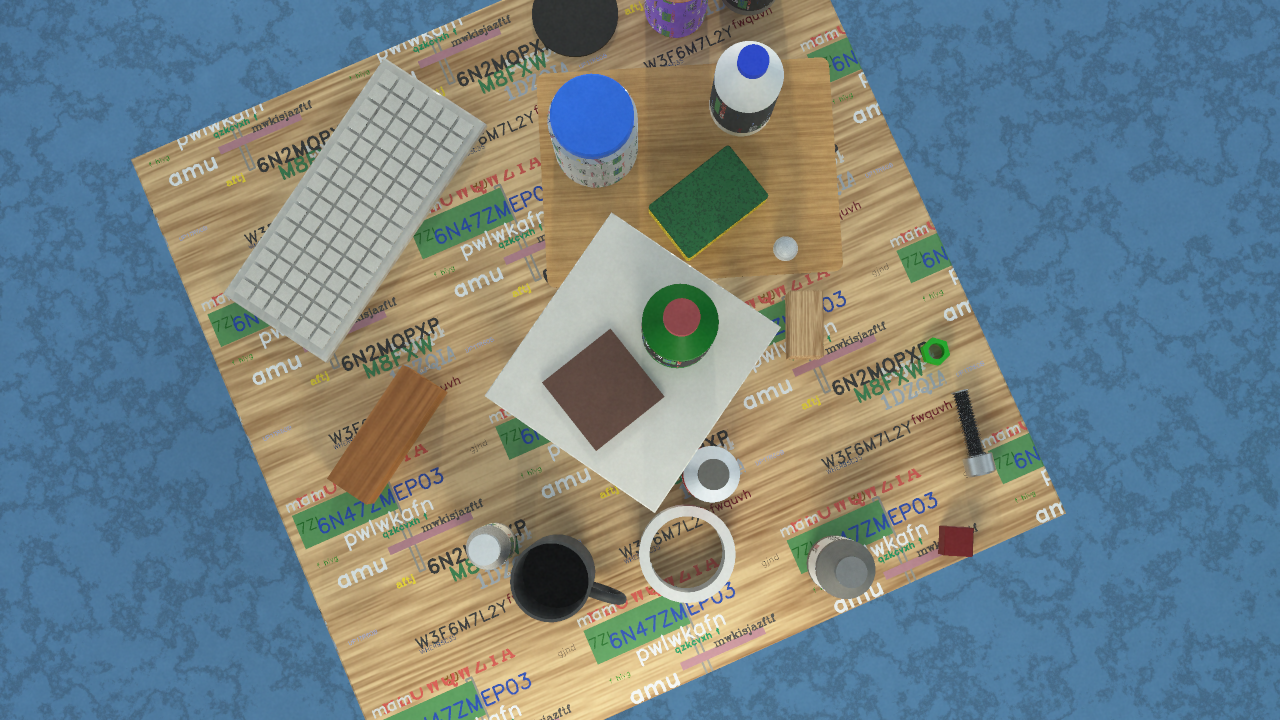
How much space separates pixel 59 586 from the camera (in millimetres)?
2039

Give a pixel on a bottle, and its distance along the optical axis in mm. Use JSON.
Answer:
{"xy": [711, 474], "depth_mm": 1329}

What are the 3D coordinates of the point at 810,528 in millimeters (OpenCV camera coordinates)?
(177, 175, 1447)

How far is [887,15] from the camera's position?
2.101 m

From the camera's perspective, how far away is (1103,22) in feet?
6.890

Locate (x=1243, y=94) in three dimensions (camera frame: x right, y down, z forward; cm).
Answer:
(90.7, -39.9, 209.2)

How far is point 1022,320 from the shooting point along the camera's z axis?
6.782 ft

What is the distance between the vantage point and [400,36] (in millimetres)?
2099

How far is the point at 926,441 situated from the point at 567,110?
505mm

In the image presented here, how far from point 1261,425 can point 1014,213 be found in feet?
1.569

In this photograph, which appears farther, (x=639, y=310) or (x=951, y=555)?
(x=951, y=555)

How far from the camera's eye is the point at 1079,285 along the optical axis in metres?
2.071

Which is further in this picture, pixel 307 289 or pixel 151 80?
pixel 151 80

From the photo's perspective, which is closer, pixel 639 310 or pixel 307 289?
pixel 639 310

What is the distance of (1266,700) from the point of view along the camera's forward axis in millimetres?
2026

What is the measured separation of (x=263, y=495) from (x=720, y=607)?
88.3cm

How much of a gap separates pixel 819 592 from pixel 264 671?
0.964 m

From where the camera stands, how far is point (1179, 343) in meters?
2.064
